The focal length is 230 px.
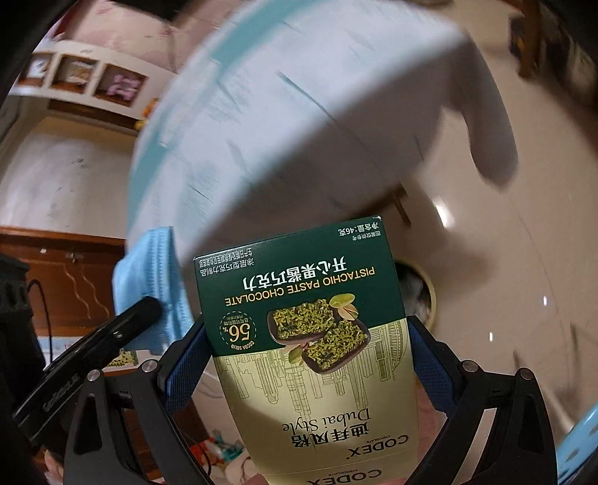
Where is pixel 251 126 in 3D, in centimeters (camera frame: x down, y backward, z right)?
(-11.4, -17.7, -5.0)

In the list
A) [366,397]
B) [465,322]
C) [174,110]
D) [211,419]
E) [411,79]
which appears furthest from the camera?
[211,419]

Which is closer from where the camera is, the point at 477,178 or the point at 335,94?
the point at 335,94

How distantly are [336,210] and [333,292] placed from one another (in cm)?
17.2

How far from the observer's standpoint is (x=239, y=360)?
0.299 ft

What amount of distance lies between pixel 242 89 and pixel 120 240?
242.2 centimetres

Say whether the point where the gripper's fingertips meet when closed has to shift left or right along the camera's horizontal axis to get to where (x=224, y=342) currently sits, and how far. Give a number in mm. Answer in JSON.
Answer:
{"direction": "left", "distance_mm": 39}

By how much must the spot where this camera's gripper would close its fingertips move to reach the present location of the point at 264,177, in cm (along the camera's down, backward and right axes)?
(-9.6, -3.9, -3.5)

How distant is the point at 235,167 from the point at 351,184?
111 millimetres

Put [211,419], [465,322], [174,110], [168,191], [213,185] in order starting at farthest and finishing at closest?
1. [211,419]
2. [465,322]
3. [174,110]
4. [168,191]
5. [213,185]

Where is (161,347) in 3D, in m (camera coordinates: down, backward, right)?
(0.063, -0.123, -0.099)

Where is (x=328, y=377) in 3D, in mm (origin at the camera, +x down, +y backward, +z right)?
(53, -88, 9)

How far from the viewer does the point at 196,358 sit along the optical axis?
0.082 metres

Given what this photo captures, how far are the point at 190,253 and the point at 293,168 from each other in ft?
0.453

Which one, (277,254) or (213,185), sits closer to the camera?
(277,254)

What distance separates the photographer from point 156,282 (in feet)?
0.442

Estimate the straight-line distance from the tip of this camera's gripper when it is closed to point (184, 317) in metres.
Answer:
0.088

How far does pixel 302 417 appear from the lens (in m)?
0.085

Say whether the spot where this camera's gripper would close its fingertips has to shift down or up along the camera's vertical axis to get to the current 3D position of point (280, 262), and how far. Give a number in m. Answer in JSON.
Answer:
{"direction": "up", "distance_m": 0.033}

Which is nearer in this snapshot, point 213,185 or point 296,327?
point 296,327

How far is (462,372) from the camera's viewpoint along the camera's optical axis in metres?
0.060

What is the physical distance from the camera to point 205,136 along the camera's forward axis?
0.221 meters

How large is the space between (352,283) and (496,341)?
0.801 meters

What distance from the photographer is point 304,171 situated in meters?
0.177

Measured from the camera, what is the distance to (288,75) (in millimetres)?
162

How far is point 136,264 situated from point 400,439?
197mm

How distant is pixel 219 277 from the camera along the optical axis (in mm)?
99
